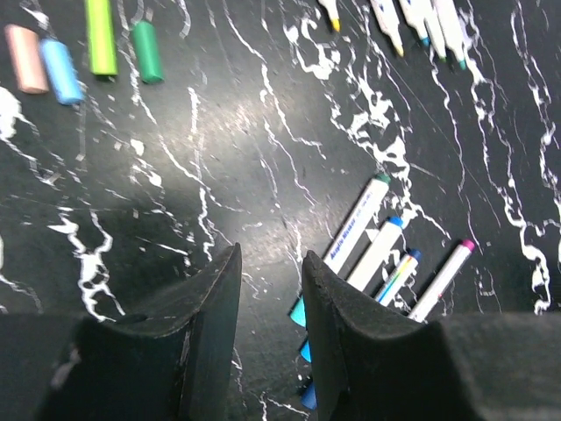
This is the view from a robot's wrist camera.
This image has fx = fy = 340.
In camera coordinates, the spot at (137, 308) has a depth of 21 cm.
Of the spot at (223, 115) and the spot at (473, 179), the lower depth value goes to the spot at (223, 115).
Looking through the camera, the spot at (340, 251) is about 24 cm away.
The spot at (410, 106) is at a depth of 26 cm.
